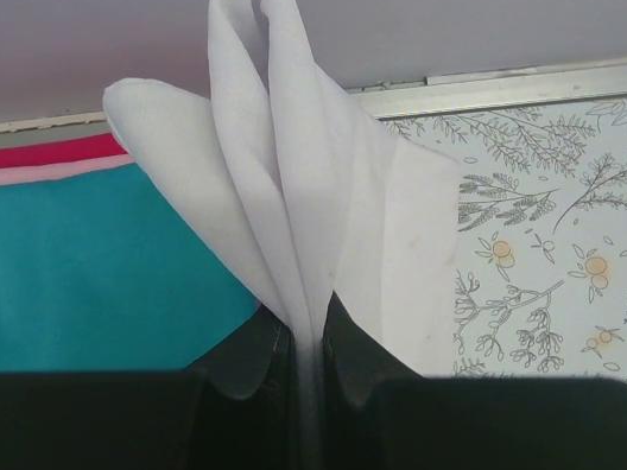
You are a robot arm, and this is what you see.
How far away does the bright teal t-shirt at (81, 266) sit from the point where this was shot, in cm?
Around 25.9 centimeters.
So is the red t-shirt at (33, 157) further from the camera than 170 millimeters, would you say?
Yes.
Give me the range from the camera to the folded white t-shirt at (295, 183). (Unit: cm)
Around 12.9 centimeters.
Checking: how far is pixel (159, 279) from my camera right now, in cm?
Around 25.9 centimeters.
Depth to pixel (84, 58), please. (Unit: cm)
Around 27.3 centimeters.
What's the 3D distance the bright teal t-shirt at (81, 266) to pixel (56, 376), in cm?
Around 25.3 centimeters.
